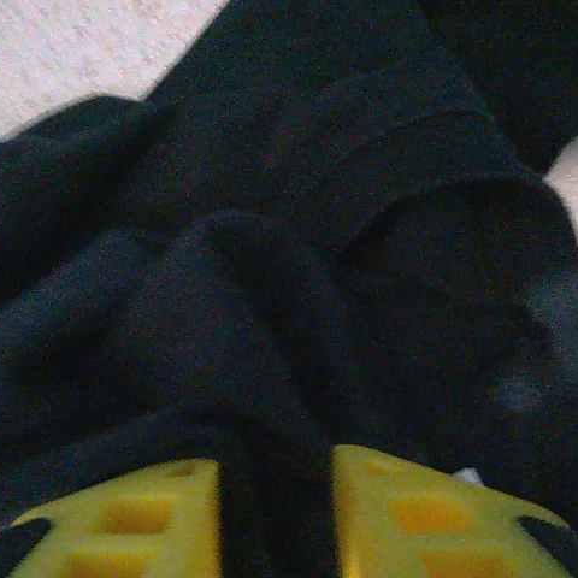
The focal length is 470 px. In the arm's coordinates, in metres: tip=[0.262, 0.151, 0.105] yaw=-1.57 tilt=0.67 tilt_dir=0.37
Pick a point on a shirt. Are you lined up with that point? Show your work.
Shirt: pixel (249, 277)
Where the gripper would land if it went straight down: (303, 452)
Gap right in the image ≈ -0.018 m
Gap up in the image ≈ 0.045 m
Image right, in the arm's axes = (cos(yaw), sin(yaw)) = (cos(-1.57), sin(-1.57)) = (0.001, -1.000)
Image up, in the arm's axes = (-sin(yaw), cos(yaw)) = (1.000, 0.001)
Move = gap right × image right + gap up × image up = -0.018 × (0.001, -1.000) + 0.045 × (1.000, 0.001) = (0.045, 0.018) m
New position = tip + move = (0.262, 0.151) + (0.045, 0.018) = (0.307, 0.169) m
Length of the move = √(0.045² + 0.018²) = 0.048 m
Lined up (within 0.02 m)? 0.048 ≥ 0.02, so no
